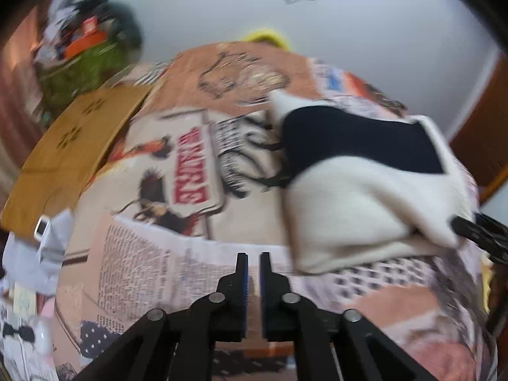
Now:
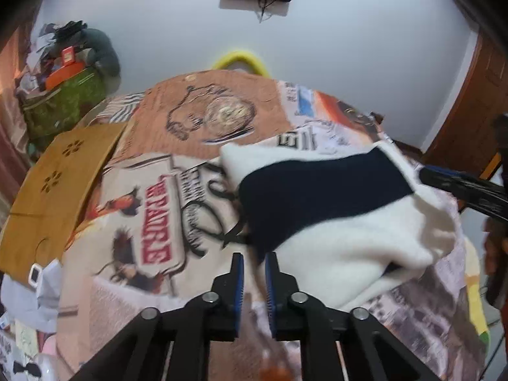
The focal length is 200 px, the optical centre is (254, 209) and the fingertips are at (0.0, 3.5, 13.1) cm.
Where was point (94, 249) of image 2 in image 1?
[116, 188]
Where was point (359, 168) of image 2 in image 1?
[399, 134]
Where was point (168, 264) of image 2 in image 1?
[204, 205]
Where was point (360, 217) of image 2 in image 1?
[396, 171]
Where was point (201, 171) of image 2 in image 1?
[238, 122]
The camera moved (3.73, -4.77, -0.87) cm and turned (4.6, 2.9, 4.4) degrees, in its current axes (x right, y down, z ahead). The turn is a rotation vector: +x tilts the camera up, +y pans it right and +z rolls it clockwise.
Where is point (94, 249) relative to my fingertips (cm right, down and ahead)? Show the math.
Match in image 1: (116, 188)
Lens distortion: too large to triangulate
Estimated depth ≈ 18.9 cm
Right of the camera ≈ -20.4 cm
Down from the camera ≈ 5.1 cm
Offset = (right, down, depth) − fingertips = (-20.4, 5.1, 18.9) − (0.0, 3.5, 13.1) = (-20.4, 1.6, 5.8) cm
If I closed now, would that point be between the fingertips? no
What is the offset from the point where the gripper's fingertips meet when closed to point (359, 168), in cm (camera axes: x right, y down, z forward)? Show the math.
Match in image 1: (399, 134)
Lens distortion: too large to triangulate
Estimated depth ≈ 21.3 cm
Right of the camera ≈ 12.5 cm
Down from the camera ≈ -4.9 cm
Offset = (right, down, depth) − fingertips = (12.5, -4.9, 21.3) − (0.0, 3.5, 13.1) = (12.5, -8.4, 8.2) cm
If I closed now, would that point be between the fingertips? no
